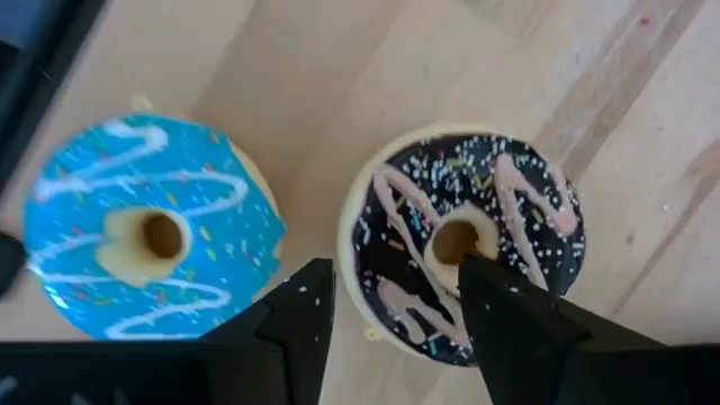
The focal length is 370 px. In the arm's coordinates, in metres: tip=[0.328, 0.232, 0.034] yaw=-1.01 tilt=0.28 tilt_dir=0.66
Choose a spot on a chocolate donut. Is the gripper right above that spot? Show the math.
Chocolate donut: at (461, 178)
Spot straight below the gripper: (394, 260)
Error right in the image ≈ 0.021 m
Error up in the image ≈ 0.027 m
Image right, in the arm's axes = (cos(yaw), sin(yaw)) = (cos(-1.01), sin(-1.01)) = (0.532, -0.847)
Image up, in the arm's axes = (-sin(yaw), cos(yaw)) = (0.847, 0.532)
Move = error right × image right + error up × image up = 0.021 × (0.532, -0.847) + 0.027 × (0.847, 0.532) = (0.034, -0.003) m
New position = tip + move = (0.328, 0.232) + (0.034, -0.003) = (0.362, 0.229) m
Distance to move = √(0.034² + (-0.003)²) = 0.034 m
Lined up (within 0.02 m)? 0.034 ≥ 0.02, so no
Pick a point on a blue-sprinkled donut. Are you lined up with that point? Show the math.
Blue-sprinkled donut: at (149, 161)
Spot straight below the gripper: (394, 260)
Error right in the image ≈ -0.075 m
Error up in the image ≈ 0.031 m
Image right, in the arm's axes = (cos(yaw), sin(yaw)) = (cos(-1.01), sin(-1.01)) = (0.532, -0.847)
Image up, in the arm's axes = (-sin(yaw), cos(yaw)) = (0.847, 0.532)
Move = error right × image right + error up × image up = -0.075 × (0.532, -0.847) + 0.031 × (0.847, 0.532) = (-0.014, 0.080) m
New position = tip + move = (0.328, 0.232) + (-0.014, 0.080) = (0.314, 0.312) m
Distance to move = √((-0.014)² + 0.080²) = 0.081 m
Lined up (within 0.02 m)? 0.081 ≥ 0.02, so no
